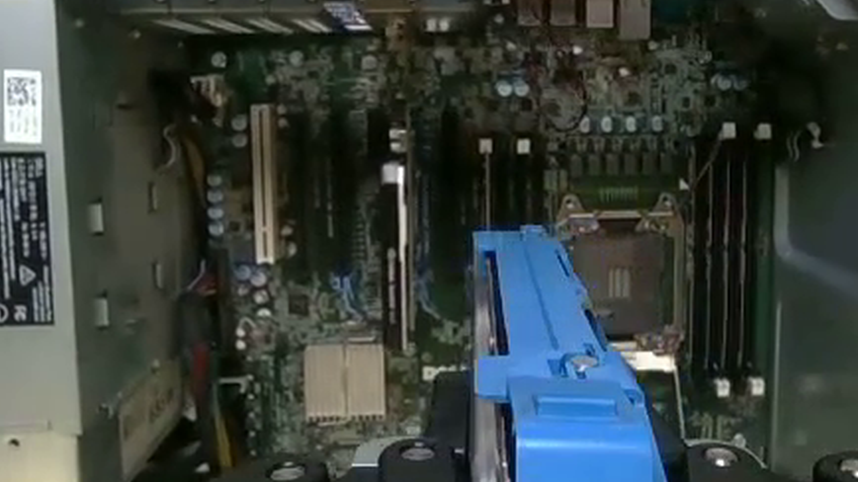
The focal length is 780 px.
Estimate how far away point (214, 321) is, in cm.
42.8
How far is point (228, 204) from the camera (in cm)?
42.3
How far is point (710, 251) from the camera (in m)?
0.45
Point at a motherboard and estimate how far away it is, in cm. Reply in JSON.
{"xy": [362, 151], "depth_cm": 42.7}
